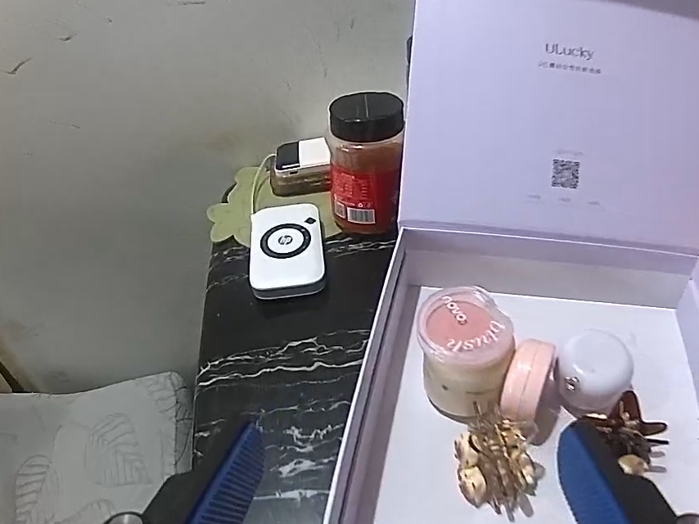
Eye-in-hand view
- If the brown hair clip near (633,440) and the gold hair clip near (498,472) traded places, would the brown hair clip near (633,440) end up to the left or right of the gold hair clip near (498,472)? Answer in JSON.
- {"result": "left"}
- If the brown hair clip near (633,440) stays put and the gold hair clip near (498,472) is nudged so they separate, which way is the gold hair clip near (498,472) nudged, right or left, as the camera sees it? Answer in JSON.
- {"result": "left"}
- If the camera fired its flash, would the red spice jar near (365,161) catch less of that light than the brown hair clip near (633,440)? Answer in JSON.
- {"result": "yes"}
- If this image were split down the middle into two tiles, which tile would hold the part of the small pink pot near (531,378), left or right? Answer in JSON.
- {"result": "right"}
